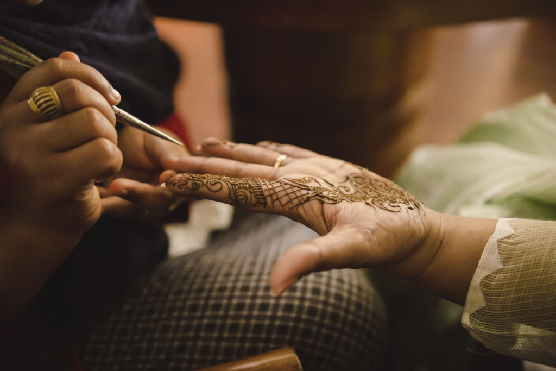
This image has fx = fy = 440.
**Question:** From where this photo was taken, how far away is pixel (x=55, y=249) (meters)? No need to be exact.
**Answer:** 0.28 meters

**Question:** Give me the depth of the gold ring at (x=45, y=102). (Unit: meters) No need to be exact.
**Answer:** 0.25 meters

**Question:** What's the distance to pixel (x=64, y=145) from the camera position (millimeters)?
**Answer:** 253 millimeters

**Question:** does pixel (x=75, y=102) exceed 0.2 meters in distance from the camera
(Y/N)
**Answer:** Y

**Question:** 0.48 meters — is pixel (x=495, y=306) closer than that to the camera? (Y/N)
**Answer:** Y

